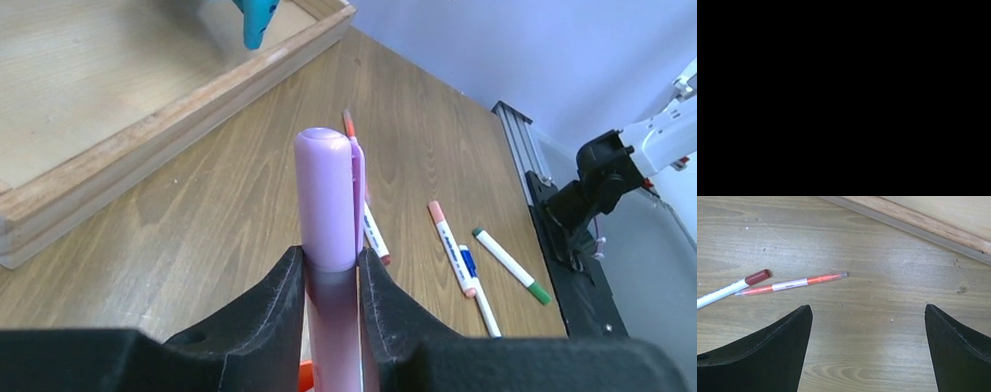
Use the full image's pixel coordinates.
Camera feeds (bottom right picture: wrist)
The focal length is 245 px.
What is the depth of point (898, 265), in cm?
33.4
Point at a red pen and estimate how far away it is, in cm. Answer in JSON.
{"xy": [791, 283], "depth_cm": 33.1}
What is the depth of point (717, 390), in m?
0.06
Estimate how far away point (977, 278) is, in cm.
33.1
